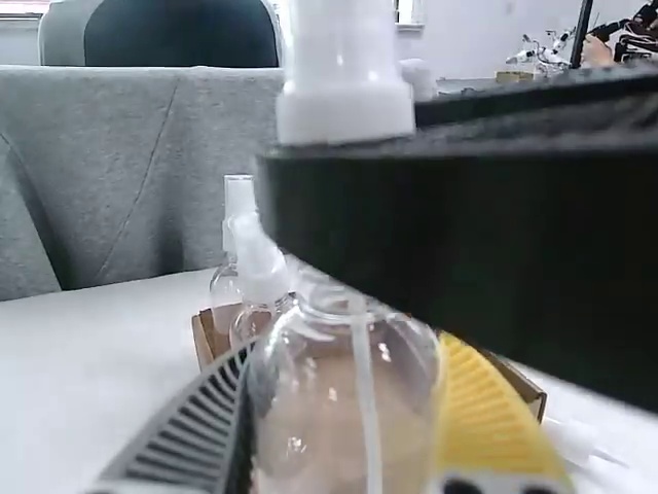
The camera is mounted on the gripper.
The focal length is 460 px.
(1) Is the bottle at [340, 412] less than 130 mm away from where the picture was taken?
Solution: yes
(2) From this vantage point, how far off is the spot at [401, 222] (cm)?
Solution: Roughly 6 cm.
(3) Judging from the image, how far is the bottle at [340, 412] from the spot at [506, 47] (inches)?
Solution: ~128 in
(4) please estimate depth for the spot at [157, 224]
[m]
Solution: 0.50 m from the camera.
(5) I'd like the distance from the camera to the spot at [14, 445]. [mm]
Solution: I'd estimate 291 mm.
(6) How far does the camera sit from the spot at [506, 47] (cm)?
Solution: It's roughly 288 cm from the lens.
